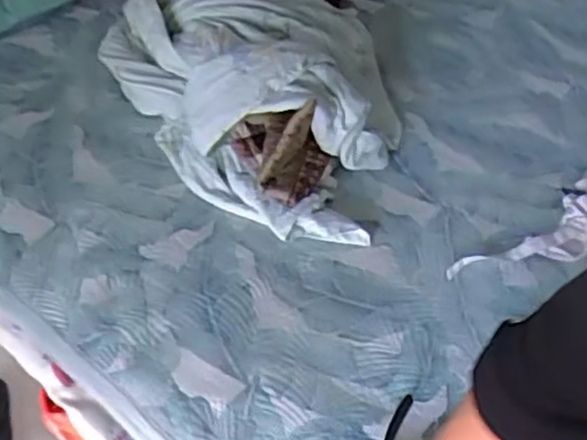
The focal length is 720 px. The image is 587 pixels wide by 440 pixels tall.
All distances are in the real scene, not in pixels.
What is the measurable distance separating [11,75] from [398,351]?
1190mm

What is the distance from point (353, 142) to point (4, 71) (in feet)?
2.968

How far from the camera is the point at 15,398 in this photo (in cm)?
174.3

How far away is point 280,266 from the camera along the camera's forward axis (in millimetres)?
1406

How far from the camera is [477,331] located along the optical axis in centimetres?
124.2

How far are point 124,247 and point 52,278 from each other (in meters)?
0.145

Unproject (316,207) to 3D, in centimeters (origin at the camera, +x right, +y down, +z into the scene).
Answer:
(4.9, -2.5, 146.7)

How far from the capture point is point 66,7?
191.8cm

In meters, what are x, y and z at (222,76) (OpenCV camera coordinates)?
(-0.138, -0.283, 1.424)

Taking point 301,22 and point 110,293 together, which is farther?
point 301,22

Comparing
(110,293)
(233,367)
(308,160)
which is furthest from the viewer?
(308,160)

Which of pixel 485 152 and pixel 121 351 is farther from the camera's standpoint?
pixel 485 152

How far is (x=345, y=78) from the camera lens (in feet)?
4.958

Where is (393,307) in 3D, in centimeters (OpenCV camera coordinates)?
(18.6, 16.0, 131.6)

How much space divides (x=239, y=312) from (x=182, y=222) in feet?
0.845

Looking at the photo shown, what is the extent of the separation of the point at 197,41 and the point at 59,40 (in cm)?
52.8

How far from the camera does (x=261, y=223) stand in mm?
1467

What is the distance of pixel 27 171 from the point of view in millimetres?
1574

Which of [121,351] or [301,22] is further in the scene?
[301,22]

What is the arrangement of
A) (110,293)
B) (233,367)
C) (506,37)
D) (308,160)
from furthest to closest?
(506,37)
(308,160)
(110,293)
(233,367)

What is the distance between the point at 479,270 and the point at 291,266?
36.4 centimetres

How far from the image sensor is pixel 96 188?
156.7 centimetres

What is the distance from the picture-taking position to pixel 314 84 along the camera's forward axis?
1469 millimetres
